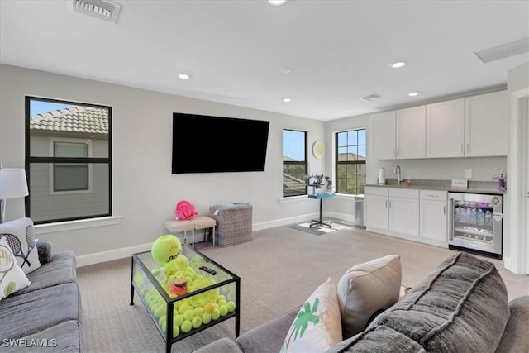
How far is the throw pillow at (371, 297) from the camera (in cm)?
94.4
